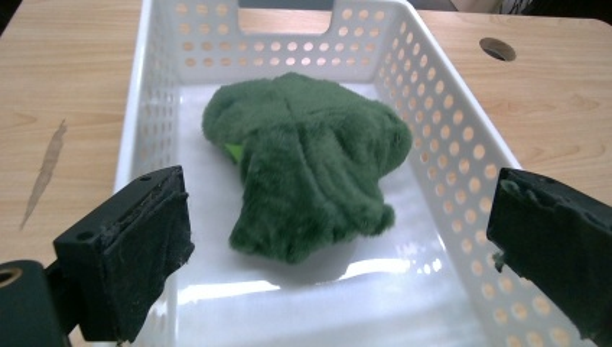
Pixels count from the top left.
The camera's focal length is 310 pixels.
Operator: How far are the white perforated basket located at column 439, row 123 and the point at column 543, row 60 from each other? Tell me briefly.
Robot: Best guess: 30.1 cm.
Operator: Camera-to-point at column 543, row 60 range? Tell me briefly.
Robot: Estimated at 41.2 cm.
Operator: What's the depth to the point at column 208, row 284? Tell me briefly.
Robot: Depth: 19.5 cm.
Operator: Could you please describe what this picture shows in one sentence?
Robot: A dark green, fuzzy, soft-looking item lies in a white perforated plastic basket on a light wooden surface, with the dark gripper fingers visible at the left and right edges.
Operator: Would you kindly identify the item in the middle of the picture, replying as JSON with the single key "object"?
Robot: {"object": "dark green fuzzy plush or cloth item"}
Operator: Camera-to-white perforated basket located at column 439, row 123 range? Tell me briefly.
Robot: Looks like 23.4 cm.
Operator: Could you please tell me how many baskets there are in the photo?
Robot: One basket.
